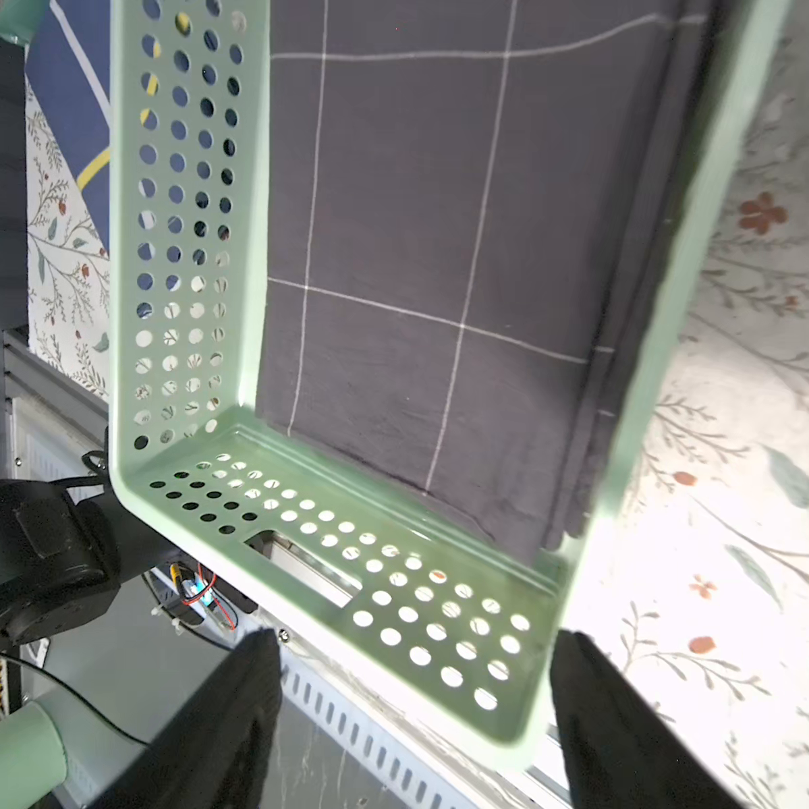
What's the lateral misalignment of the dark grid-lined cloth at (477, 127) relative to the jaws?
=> Best guess: 0.8 in right.
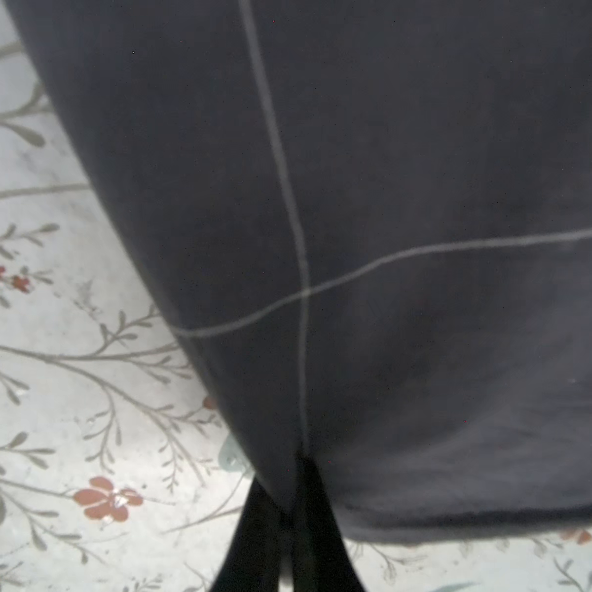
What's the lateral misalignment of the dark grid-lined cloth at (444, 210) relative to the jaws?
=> Best guess: 1.3 in right.
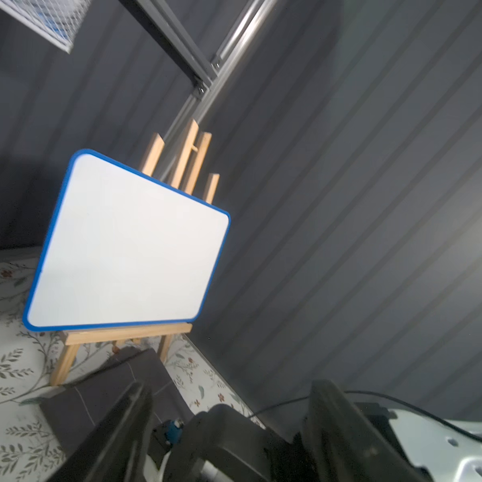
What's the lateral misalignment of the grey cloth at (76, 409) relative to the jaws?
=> Best guess: 7.6 in left.
